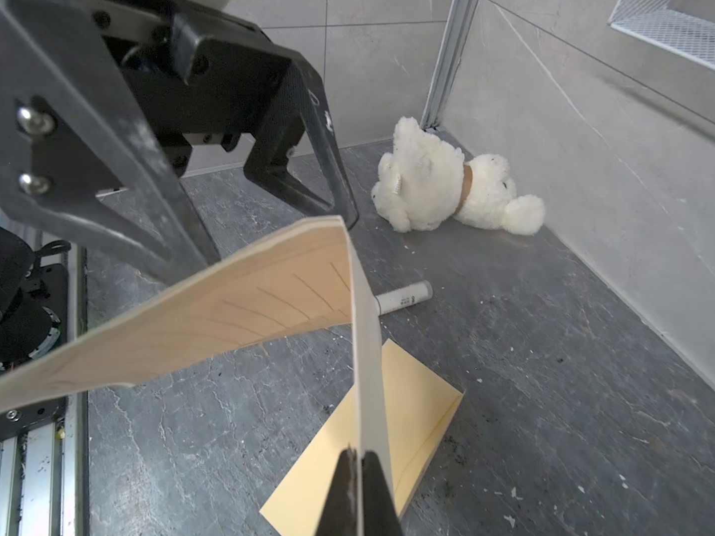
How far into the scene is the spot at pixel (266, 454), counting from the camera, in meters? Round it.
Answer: 0.34
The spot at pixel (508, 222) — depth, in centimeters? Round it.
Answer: 53
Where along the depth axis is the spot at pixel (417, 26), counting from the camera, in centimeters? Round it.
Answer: 67
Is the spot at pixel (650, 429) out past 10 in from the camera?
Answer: Yes.
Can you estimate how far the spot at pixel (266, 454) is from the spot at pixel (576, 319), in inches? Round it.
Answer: 18
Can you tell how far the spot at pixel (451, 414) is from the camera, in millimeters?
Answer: 379
